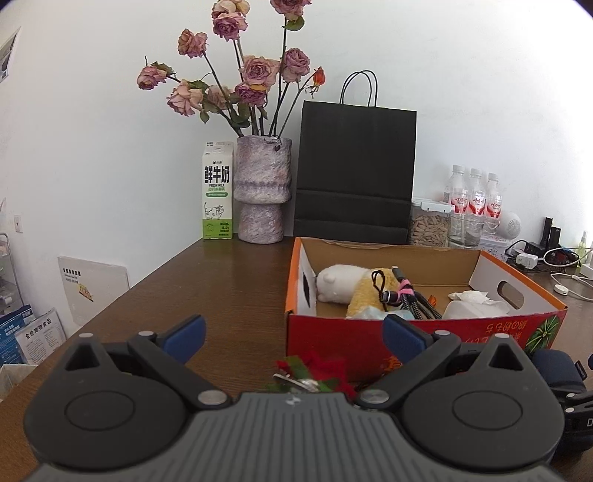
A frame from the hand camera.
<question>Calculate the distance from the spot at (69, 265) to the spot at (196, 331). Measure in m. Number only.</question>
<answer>1.146</answer>
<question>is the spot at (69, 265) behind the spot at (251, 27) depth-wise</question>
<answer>yep</answer>
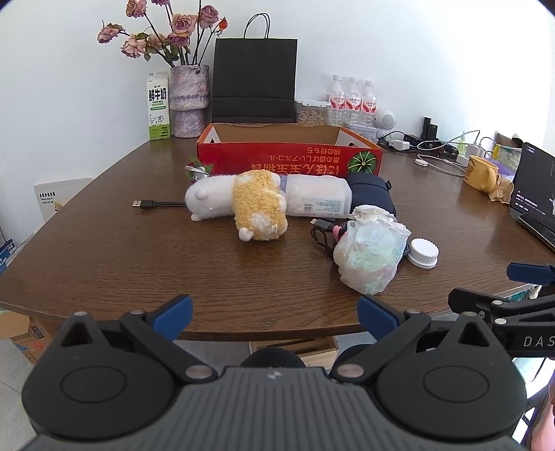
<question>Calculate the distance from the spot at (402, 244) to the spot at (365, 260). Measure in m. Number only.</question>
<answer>0.047</answer>
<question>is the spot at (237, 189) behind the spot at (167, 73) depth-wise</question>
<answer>nope</answer>
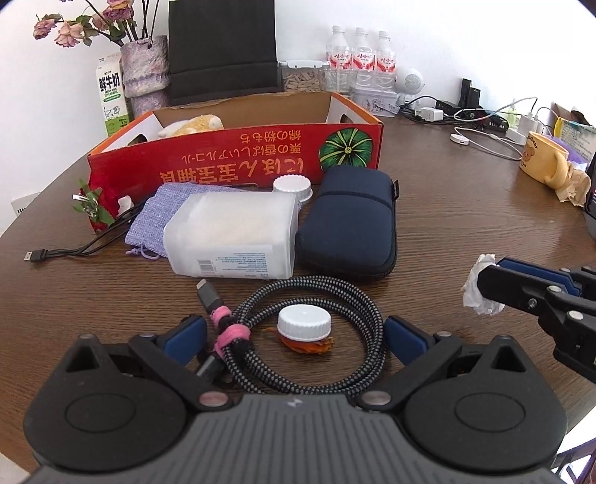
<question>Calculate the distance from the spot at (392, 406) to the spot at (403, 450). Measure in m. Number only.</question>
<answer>0.016</answer>
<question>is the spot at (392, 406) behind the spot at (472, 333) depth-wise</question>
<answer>nope</answer>
